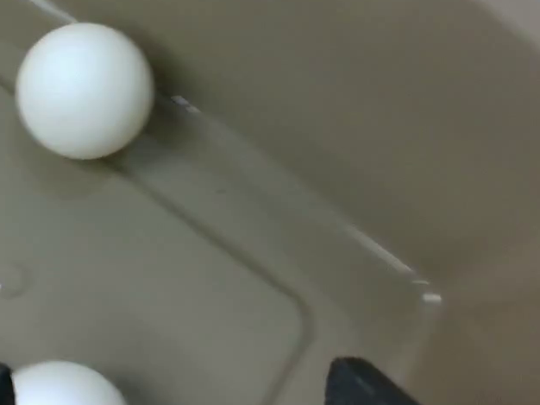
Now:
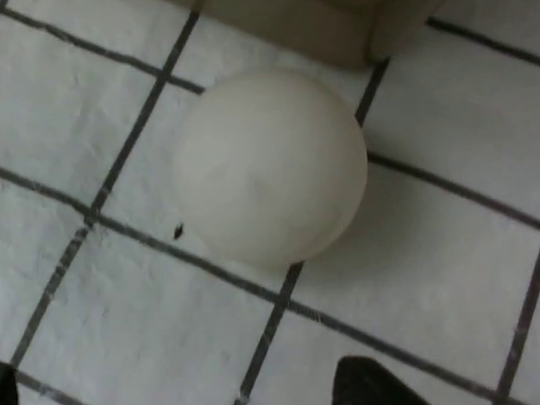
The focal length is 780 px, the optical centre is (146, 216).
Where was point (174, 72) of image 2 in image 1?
out of view
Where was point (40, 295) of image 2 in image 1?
out of view
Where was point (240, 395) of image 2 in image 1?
out of view
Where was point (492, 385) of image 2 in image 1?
out of view
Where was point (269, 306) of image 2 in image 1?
out of view
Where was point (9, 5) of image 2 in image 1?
out of view
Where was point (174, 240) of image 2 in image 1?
out of view
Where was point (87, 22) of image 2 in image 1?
out of view
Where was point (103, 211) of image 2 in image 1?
out of view
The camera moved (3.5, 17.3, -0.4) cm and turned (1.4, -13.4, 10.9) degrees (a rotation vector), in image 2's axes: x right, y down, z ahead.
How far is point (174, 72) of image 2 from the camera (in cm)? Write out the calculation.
In image 1: out of view, so can't triangulate
Estimated depth: about 19.5 cm
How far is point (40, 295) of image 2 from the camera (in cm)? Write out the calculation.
In image 1: out of view, so can't triangulate
Estimated depth: about 17.7 cm
